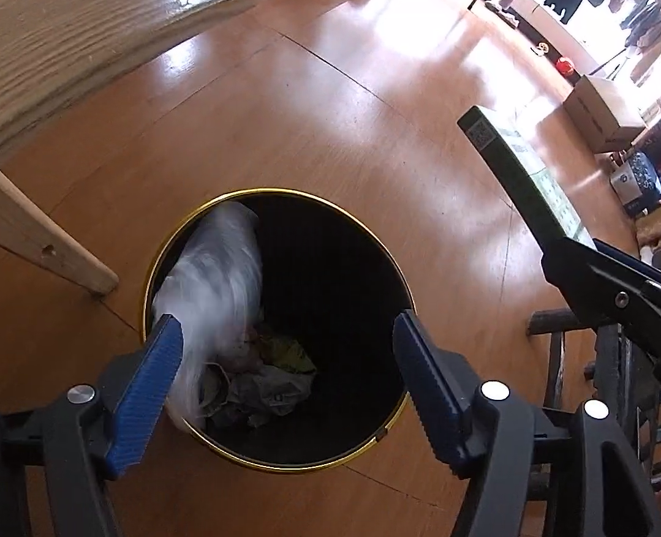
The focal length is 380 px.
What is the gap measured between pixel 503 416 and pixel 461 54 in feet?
5.66

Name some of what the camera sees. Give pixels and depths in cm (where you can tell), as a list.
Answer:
- crumpled white plastic wrapper (215, 290)
- bin (358, 445): 29.0 cm

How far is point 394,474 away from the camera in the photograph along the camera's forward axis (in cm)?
56.4

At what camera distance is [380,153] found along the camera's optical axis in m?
0.84

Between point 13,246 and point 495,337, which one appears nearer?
point 13,246

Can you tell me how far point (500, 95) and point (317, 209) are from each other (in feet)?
4.70

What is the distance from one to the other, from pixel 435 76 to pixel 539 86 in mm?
1169

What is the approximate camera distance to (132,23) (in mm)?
111

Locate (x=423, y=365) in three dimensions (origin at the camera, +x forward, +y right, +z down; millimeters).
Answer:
(96, 25, 26)

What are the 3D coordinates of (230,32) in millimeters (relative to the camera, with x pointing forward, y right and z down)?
(800, -244, -601)

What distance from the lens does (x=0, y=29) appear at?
81 millimetres

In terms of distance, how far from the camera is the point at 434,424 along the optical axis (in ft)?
0.28

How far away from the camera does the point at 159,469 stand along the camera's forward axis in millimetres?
421

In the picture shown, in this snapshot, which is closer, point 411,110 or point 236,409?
point 236,409

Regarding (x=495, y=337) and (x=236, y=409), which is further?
(x=495, y=337)

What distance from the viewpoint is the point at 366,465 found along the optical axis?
0.55m

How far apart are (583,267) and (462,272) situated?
71.5 cm

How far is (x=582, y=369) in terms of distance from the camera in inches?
35.98
